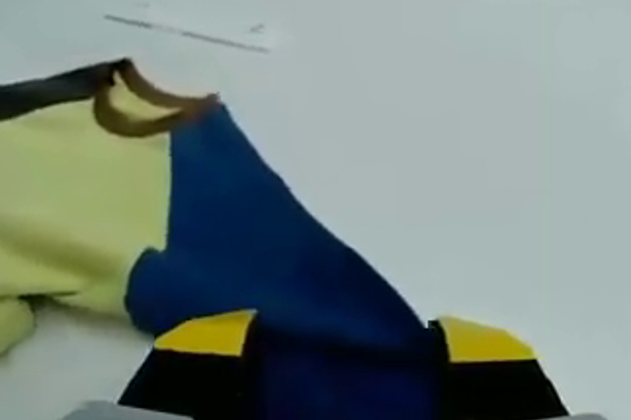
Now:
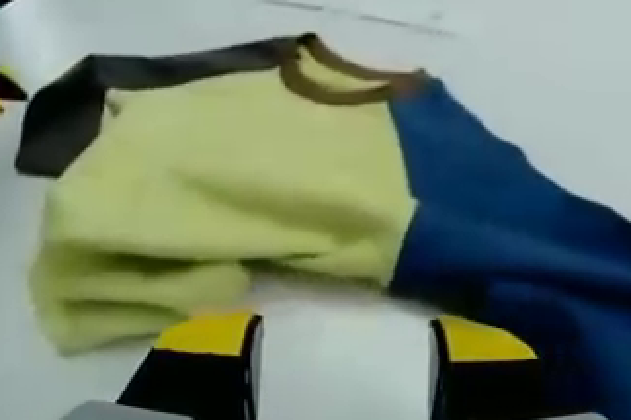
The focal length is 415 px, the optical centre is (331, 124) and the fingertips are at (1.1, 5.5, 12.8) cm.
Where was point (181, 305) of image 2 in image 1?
out of view
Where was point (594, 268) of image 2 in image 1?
[308, 317]
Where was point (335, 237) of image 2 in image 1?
[87, 276]
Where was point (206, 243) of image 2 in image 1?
out of view
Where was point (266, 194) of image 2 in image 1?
[42, 236]
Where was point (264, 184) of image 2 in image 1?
[41, 226]
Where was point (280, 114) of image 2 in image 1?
[81, 149]
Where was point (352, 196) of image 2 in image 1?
[101, 238]
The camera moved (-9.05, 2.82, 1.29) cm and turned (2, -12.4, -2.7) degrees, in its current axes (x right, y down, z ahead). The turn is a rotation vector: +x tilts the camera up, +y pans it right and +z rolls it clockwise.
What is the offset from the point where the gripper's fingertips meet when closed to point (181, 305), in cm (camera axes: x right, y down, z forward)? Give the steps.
Same point in image 1: out of view, so can't triangulate
Depth by eye ≈ 16.5 cm
Right of the camera ≈ -6.7 cm
Down from the camera ≈ 8.1 cm
Offset = (right, down, depth) - fingertips = (-6.7, 8.1, 16.5) - (1.1, 5.5, 12.8) = (-7.8, 2.6, 3.7) cm
Between the fingers? no
